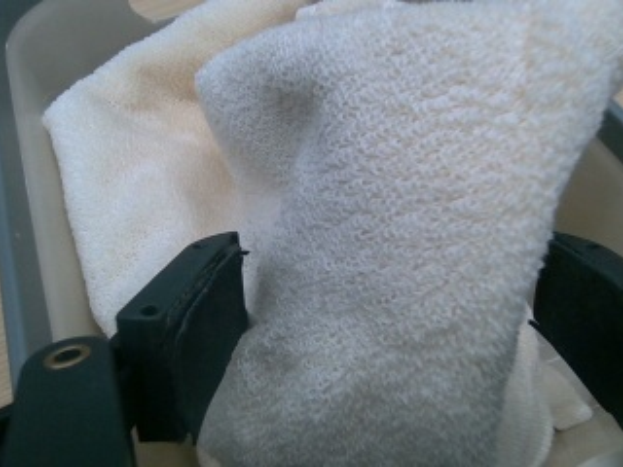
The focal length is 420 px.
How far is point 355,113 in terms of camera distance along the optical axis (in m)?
0.08

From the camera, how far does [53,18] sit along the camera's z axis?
0.660ft

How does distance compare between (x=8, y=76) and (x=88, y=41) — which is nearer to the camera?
(x=8, y=76)

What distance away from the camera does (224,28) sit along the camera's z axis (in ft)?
0.68

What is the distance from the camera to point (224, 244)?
89 mm

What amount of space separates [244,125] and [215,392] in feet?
0.20

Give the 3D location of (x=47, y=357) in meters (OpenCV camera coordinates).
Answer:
(-0.039, 0.018, 0.065)

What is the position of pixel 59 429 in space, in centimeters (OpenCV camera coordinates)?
(-2.9, 2.3, 5.2)

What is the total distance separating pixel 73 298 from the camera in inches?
5.56

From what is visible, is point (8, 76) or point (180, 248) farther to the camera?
point (8, 76)

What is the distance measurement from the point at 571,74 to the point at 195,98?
0.602 ft

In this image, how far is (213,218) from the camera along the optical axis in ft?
0.53

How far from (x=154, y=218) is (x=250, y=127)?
0.07 meters

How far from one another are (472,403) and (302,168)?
52 millimetres

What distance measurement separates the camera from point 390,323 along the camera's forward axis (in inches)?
2.94

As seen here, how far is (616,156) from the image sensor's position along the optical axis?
0.445 feet

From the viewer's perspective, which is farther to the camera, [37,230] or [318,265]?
[37,230]

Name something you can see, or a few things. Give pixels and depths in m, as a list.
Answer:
- towel (402, 195): 0.074 m
